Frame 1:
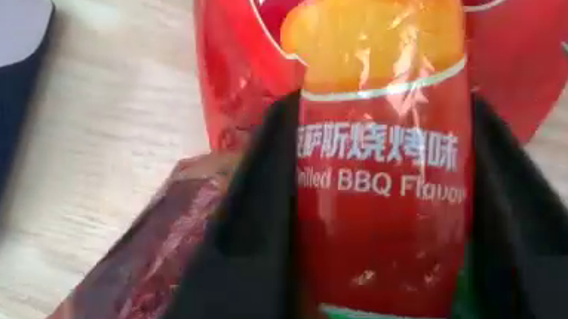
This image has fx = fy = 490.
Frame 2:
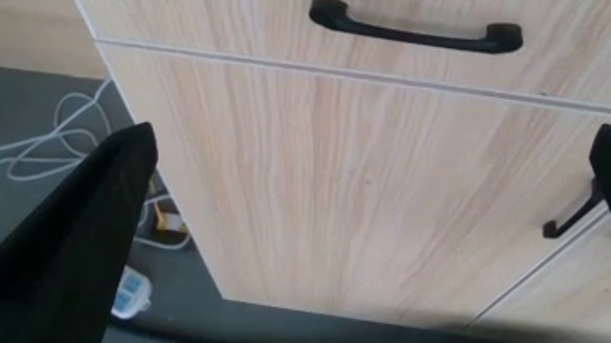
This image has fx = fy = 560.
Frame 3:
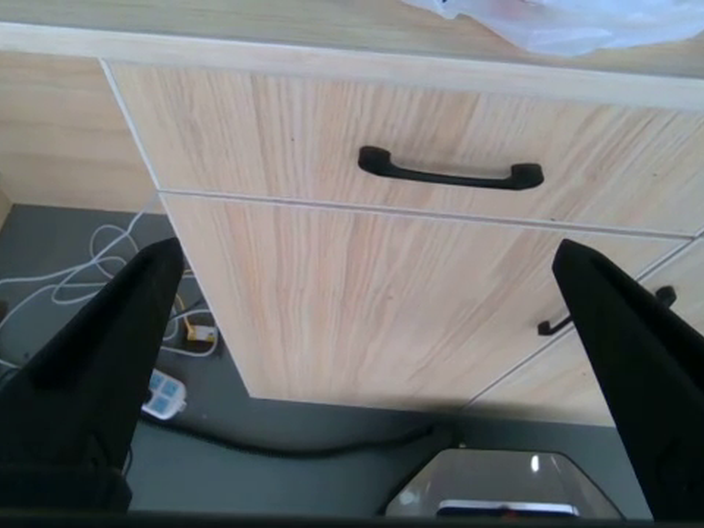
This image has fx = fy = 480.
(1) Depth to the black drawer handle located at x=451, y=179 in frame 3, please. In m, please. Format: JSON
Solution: {"value_m": 0.332}
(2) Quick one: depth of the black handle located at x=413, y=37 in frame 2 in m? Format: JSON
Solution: {"value_m": 0.332}
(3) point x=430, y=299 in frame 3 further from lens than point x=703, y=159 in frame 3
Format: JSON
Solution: {"value": true}
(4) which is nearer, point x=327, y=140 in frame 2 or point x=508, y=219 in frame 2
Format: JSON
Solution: {"value": "point x=327, y=140 in frame 2"}
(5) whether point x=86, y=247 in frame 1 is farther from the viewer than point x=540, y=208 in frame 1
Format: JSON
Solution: {"value": true}
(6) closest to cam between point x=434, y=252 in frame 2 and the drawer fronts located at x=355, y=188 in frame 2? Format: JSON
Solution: {"value": "drawer fronts located at x=355, y=188 in frame 2"}
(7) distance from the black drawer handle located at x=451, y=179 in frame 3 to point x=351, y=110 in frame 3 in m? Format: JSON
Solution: {"value_m": 0.082}
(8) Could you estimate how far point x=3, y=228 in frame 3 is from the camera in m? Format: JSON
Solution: {"value_m": 1.134}
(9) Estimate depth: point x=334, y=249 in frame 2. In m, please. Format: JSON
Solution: {"value_m": 0.712}
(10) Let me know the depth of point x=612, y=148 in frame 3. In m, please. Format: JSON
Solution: {"value_m": 0.322}
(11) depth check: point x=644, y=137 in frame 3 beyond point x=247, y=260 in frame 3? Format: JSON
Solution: {"value": false}
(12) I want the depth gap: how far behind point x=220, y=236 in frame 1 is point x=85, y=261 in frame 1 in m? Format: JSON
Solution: {"value_m": 0.116}
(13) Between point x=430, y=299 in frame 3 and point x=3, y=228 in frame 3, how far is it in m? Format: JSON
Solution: {"value_m": 1.100}
